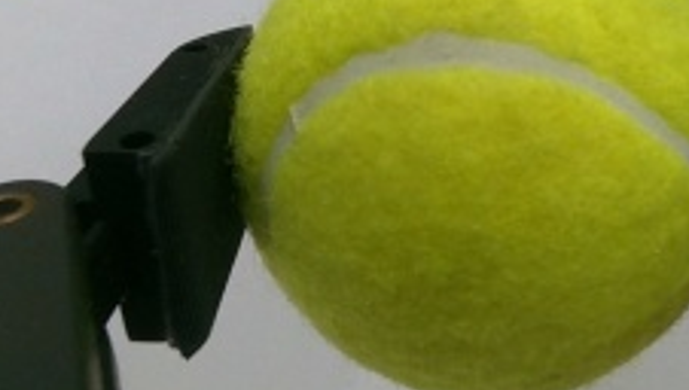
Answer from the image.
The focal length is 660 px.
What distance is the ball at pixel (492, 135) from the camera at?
5.4 cm
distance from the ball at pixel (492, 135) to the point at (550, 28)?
1.1 cm
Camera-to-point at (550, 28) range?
5.4 cm
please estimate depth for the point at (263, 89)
6.8 cm
